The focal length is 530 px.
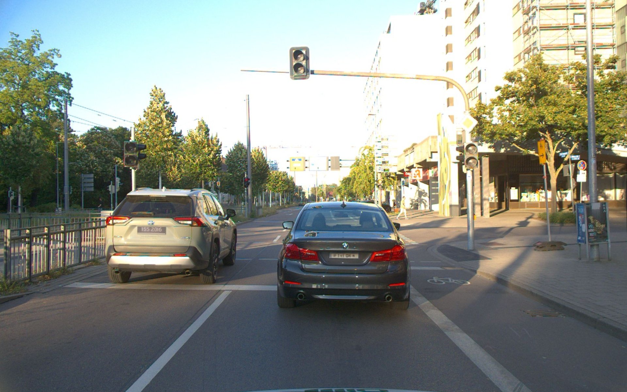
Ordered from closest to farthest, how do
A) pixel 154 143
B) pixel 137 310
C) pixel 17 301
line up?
pixel 137 310, pixel 17 301, pixel 154 143

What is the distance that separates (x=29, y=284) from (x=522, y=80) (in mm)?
28880

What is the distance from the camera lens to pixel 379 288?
640cm

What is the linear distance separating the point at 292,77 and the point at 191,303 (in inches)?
397

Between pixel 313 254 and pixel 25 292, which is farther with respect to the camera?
pixel 25 292

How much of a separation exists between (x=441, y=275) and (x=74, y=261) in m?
8.35

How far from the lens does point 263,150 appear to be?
205ft

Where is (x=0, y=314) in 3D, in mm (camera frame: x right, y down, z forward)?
(-4103, 1497, 6810)

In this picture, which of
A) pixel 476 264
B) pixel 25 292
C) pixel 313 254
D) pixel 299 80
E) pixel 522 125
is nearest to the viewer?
pixel 313 254

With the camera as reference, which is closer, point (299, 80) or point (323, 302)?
point (323, 302)

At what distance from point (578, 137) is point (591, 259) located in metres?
27.7

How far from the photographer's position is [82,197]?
251 ft

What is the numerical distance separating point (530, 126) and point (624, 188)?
21901 mm

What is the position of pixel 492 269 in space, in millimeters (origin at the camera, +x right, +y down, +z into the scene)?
(3561, 1502, 10786)

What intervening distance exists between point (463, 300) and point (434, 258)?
559 centimetres

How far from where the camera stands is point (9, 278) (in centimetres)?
853

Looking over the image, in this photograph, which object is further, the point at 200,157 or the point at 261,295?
the point at 200,157

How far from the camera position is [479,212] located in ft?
129

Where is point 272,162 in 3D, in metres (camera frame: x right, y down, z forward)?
(-6.62, -4.09, 74.87)

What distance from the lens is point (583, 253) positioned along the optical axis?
1297 centimetres

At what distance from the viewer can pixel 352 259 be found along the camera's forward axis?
6471 mm

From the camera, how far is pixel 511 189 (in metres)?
47.5

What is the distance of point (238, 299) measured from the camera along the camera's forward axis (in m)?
7.91
